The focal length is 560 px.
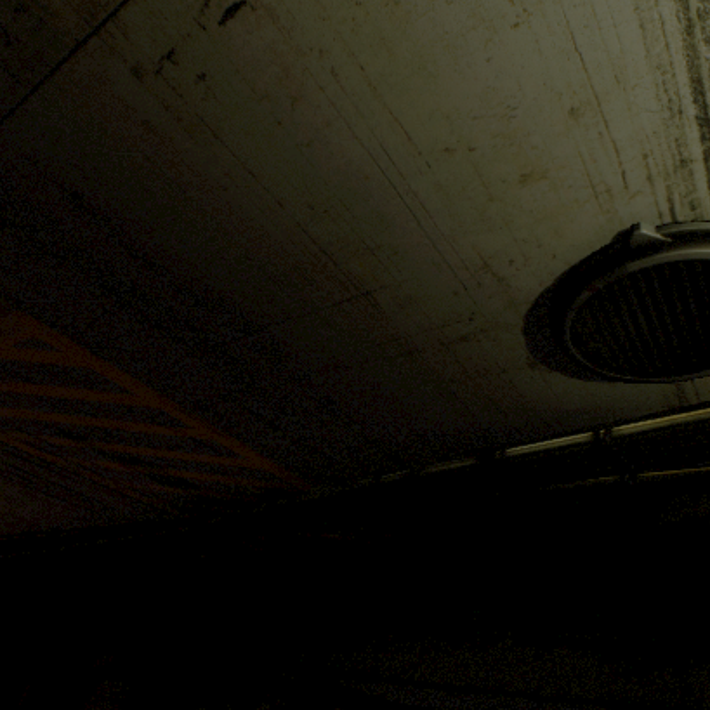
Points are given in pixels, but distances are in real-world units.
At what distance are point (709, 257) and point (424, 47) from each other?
109 cm

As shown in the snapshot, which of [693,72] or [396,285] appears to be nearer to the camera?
[693,72]

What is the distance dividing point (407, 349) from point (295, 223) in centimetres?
83

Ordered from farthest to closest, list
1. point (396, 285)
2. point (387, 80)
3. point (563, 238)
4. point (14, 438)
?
point (14, 438) → point (396, 285) → point (563, 238) → point (387, 80)

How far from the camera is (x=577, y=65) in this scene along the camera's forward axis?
1.46 m

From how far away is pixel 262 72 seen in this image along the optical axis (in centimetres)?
163

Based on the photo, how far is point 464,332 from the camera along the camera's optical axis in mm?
2410

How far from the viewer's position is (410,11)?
1433 millimetres

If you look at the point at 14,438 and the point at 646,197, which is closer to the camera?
the point at 646,197

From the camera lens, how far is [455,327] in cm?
239

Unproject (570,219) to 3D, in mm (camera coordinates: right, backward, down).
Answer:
(714, -1837, -438)

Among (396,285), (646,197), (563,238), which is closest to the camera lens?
(646,197)

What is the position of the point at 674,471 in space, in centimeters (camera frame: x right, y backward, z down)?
(183, -303, 67)

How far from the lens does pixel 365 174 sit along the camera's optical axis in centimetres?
184

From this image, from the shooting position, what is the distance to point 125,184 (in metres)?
2.07

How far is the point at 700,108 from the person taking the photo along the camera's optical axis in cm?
148

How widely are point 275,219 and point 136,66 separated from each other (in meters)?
0.61

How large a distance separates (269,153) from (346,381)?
1335 millimetres

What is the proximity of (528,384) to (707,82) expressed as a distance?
148cm

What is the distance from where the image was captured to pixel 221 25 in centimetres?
155

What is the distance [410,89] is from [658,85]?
2.11ft

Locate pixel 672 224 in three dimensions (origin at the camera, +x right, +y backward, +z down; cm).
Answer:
(102, -177, -41)

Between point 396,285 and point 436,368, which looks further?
point 436,368
